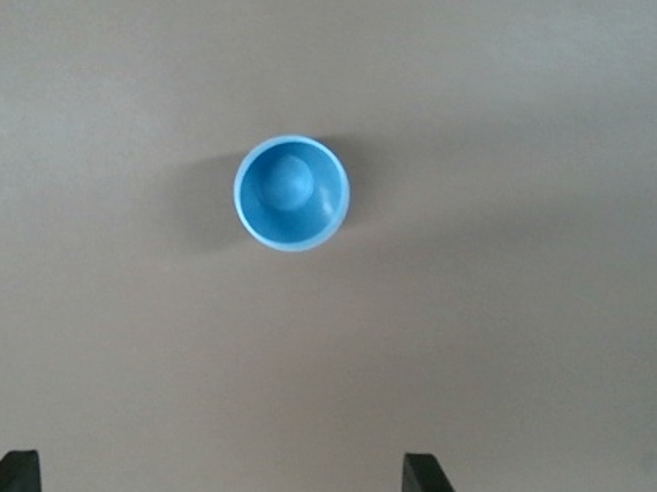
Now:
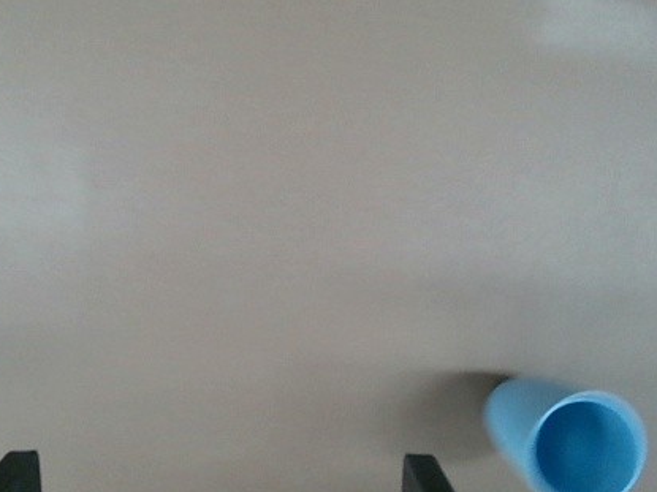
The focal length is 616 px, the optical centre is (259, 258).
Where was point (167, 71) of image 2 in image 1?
out of view
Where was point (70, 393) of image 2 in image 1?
[325, 248]
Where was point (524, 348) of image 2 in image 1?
out of view
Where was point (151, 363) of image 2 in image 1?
[392, 203]
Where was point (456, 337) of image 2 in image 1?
out of view
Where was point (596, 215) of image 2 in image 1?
out of view
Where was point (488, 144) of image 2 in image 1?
out of view
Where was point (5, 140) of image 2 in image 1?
[212, 26]
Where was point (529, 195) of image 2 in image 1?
out of view
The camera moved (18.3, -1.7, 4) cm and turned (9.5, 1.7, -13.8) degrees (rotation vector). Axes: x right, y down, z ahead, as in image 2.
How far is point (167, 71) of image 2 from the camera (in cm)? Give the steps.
Same point in image 1: out of view, so can't triangulate
Depth by eye: about 48.2 cm
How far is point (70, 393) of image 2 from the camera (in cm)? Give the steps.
Same point in image 1: (325, 248)
Lens distortion: small
Corrected for the turn = (325, 248) rotated by (-9.5, -1.7, 13.8) degrees = (296, 364)
Disparity in x = 296 - 70 = 226 px
Pixels from centre = 296 - 259 = 37 px
Depth = (focal length * move right - pixels from centre * move ahead) / disparity = (616 * 18.3 - 37 * 4) / 226 = (11272.8 - 148) / 226 = 11124.8 / 226 = 49.2 cm
